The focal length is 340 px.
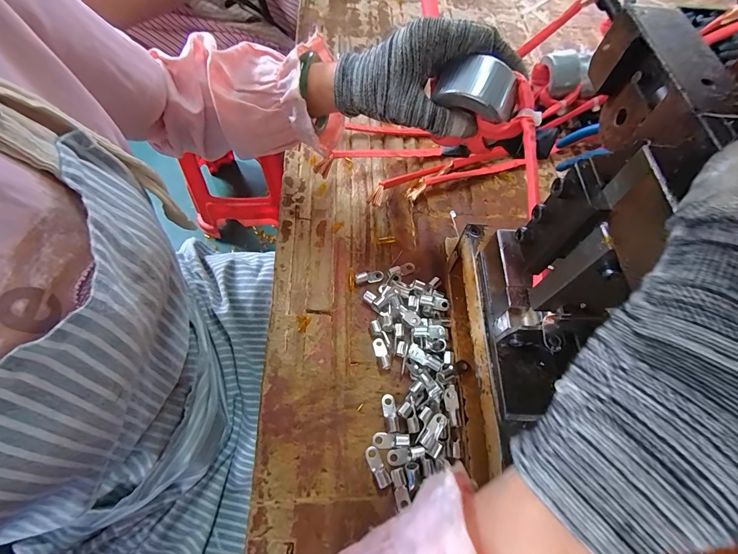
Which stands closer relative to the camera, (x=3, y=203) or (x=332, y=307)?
(x=3, y=203)

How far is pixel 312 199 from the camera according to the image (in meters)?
0.420

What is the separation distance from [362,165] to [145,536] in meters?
0.493

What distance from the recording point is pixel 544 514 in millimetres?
94

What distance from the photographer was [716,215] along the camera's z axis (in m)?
0.095

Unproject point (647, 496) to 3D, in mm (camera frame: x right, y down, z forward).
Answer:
(66, 52, 82)

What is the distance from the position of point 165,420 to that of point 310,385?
148 millimetres

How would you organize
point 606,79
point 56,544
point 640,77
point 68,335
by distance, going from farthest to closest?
point 56,544, point 606,79, point 640,77, point 68,335

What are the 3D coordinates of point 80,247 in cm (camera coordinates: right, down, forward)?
(-15.6, -1.6, 18.7)

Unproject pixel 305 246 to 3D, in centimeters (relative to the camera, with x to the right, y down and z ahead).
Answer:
(-7.2, -3.5, 39.1)

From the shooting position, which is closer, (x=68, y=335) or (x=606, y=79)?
(x=68, y=335)

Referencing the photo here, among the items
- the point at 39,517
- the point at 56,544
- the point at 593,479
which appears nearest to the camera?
the point at 593,479

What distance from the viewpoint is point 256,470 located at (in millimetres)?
283

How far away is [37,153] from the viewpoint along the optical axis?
17.3 cm

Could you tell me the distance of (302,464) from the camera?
0.289 metres

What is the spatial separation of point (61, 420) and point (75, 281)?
0.070m

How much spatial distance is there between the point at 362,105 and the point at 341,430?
0.904ft

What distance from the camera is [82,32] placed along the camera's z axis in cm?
22.8

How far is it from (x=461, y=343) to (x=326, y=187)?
246mm

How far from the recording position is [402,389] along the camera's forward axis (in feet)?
1.062

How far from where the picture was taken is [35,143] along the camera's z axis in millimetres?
174

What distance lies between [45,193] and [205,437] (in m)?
0.280

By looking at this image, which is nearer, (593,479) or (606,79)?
(593,479)
